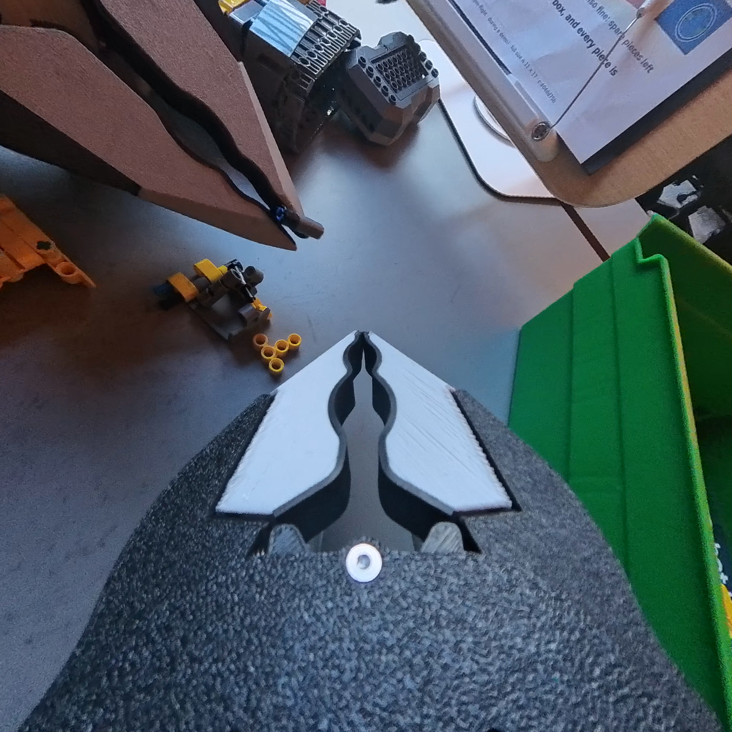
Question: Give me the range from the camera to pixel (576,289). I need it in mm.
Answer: 201 mm.

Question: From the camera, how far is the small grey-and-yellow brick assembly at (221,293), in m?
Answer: 0.160 m.

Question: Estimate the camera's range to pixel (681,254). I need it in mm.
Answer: 174 mm.

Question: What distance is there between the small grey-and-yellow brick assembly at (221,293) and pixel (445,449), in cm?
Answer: 13.9 cm.

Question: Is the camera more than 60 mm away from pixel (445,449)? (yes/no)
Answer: Yes.

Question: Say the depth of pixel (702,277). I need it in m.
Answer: 0.181 m.

